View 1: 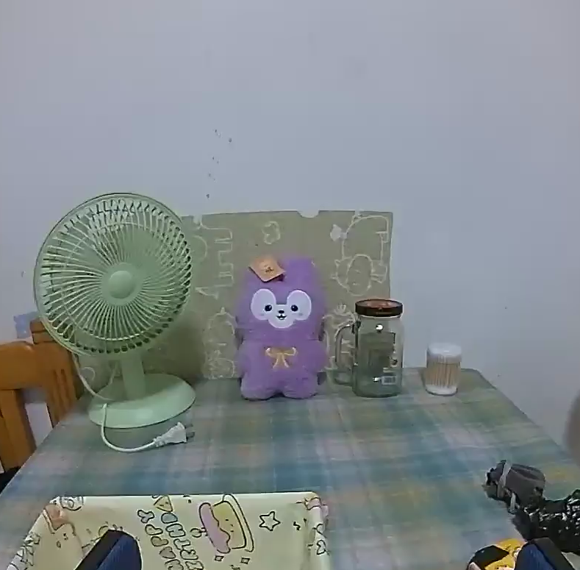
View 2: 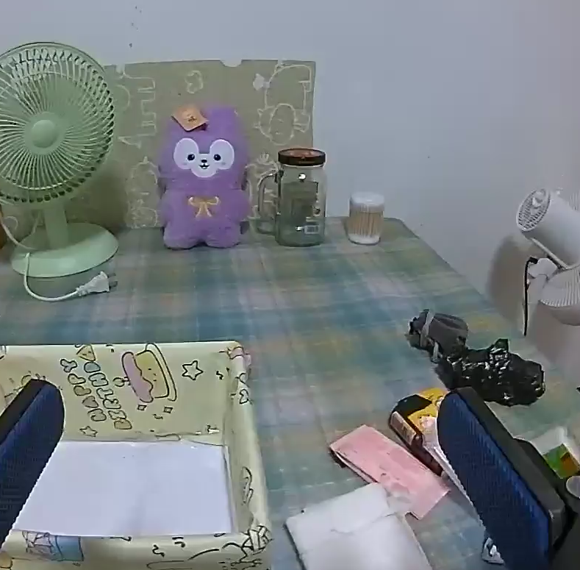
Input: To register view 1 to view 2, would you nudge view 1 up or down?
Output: up
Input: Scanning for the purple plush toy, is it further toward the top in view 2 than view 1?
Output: yes
